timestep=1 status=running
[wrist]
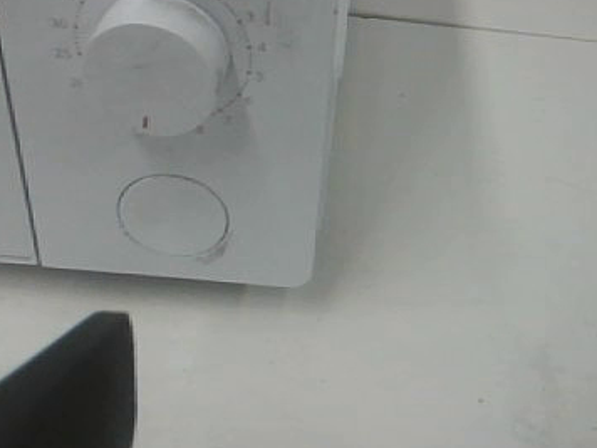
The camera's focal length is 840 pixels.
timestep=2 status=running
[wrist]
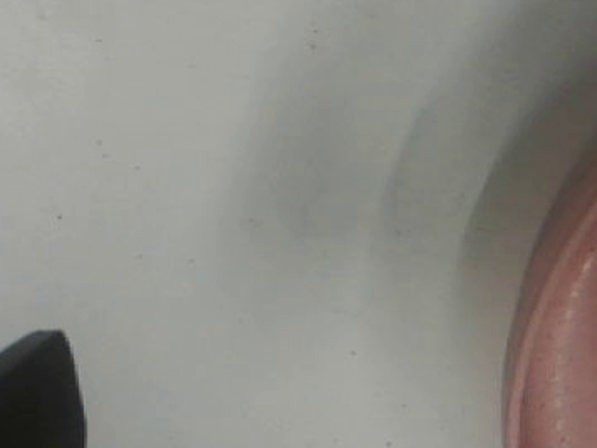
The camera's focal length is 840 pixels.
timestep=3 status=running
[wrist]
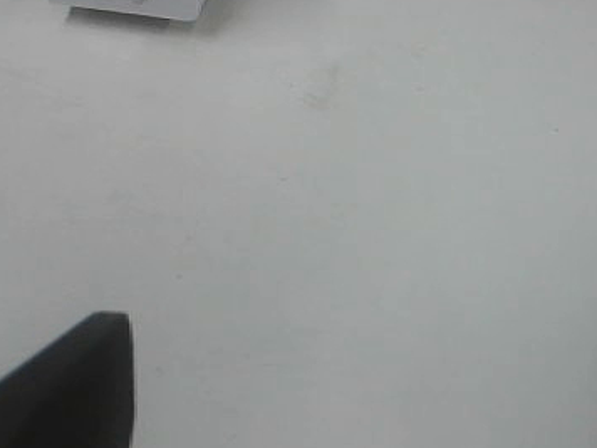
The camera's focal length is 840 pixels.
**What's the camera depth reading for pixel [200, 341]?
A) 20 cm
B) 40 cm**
B

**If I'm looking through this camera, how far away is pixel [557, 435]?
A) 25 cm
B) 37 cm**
B

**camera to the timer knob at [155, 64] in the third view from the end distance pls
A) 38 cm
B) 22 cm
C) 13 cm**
B

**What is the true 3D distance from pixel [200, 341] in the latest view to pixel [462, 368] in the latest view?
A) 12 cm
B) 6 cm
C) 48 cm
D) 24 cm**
A

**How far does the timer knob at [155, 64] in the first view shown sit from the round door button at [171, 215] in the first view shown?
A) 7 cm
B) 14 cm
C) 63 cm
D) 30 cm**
A

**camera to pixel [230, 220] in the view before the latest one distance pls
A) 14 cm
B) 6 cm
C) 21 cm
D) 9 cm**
C

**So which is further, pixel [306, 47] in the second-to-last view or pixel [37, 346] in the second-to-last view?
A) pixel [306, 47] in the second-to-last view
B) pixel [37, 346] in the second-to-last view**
A

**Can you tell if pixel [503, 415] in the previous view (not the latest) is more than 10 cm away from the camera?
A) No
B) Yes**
B

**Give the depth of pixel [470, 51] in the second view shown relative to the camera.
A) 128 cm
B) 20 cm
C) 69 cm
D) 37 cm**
B

